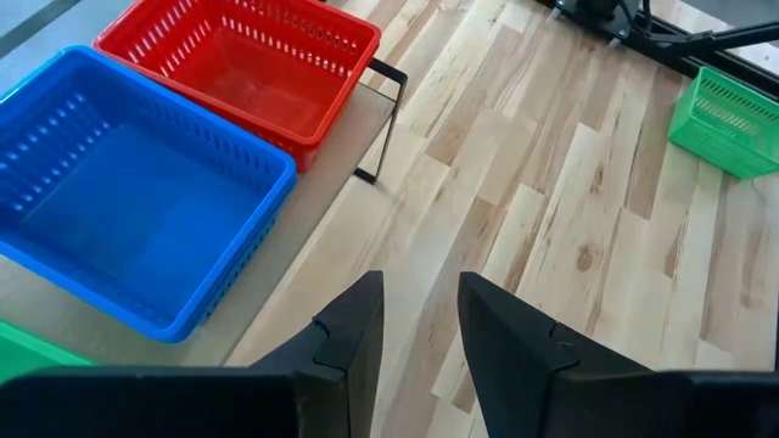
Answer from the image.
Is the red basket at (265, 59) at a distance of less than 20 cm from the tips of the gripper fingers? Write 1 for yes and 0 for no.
0
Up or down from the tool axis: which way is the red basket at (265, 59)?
up
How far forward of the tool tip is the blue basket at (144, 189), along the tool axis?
15.1 cm
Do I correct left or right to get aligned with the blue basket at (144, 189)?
left
